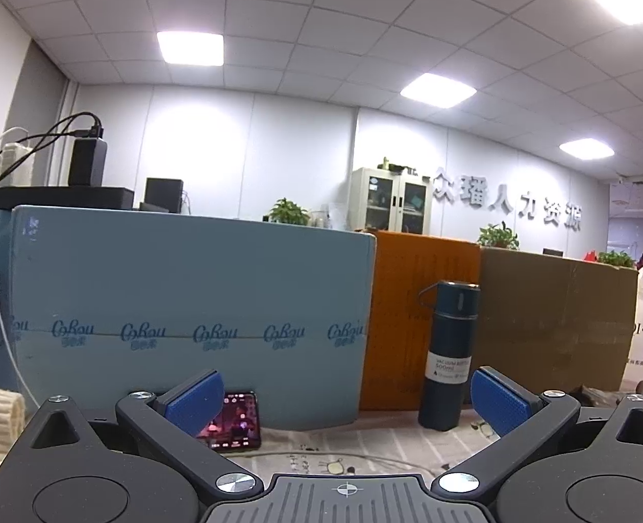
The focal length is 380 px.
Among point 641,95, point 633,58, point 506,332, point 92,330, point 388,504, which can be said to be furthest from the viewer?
point 641,95

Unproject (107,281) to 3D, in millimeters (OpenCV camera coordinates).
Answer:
(-241, 20, 379)

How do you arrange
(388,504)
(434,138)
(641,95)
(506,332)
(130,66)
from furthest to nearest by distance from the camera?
1. (434,138)
2. (130,66)
3. (641,95)
4. (506,332)
5. (388,504)

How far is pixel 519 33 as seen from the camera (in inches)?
82.16

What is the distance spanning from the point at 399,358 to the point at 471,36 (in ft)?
8.827

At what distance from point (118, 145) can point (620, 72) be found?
4850mm

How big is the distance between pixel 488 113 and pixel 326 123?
1817mm

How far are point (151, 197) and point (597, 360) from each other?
3.802 metres

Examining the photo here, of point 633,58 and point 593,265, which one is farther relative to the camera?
point 633,58

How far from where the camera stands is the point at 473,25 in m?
2.161

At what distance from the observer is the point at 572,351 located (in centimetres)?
60.2

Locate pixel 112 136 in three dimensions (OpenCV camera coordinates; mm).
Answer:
(-2346, -1399, 3633)

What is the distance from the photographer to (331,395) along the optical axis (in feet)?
1.653

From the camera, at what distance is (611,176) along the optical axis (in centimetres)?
451.0

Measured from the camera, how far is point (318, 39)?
2735mm

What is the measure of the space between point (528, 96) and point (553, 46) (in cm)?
100.0

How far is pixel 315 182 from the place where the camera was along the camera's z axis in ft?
13.559

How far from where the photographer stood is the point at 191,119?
12.517 feet

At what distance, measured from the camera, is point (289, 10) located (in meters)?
2.322

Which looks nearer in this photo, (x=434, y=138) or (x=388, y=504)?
(x=388, y=504)

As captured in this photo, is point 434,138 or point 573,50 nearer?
point 573,50

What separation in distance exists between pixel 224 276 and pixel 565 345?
0.612 metres

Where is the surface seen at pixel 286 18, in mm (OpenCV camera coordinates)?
(-300, -1820, 2430)
